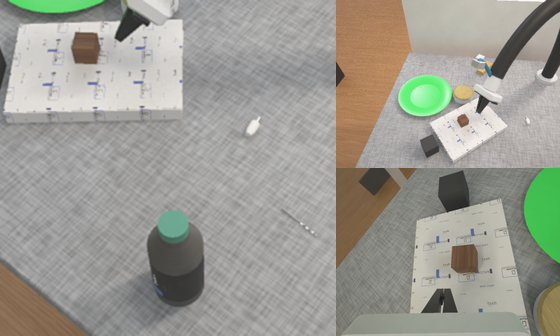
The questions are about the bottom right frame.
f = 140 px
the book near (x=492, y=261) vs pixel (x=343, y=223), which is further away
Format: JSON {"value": "pixel (x=343, y=223)"}
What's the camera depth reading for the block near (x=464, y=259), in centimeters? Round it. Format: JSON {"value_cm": 19}
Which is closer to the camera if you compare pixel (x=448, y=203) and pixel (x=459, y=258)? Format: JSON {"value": "pixel (x=459, y=258)"}
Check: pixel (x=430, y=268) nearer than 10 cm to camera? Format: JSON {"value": false}
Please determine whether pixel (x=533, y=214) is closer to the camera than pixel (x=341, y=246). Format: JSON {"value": true}
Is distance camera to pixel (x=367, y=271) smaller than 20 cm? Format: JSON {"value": false}
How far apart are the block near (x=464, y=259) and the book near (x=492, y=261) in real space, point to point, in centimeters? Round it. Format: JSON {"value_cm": 5}
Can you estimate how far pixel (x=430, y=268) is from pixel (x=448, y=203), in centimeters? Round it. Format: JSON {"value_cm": 13}
